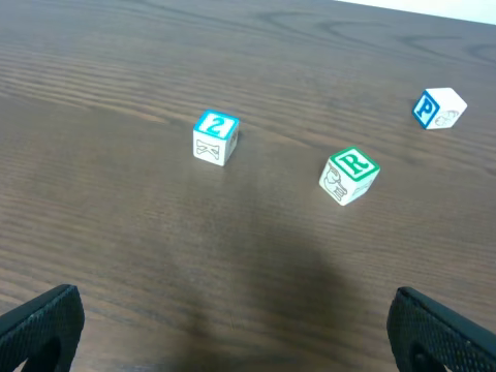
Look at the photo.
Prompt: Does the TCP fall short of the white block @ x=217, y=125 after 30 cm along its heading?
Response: nope

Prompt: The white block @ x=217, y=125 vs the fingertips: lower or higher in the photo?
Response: higher

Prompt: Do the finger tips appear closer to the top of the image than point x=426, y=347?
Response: yep

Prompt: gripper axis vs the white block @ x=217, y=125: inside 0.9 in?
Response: yep

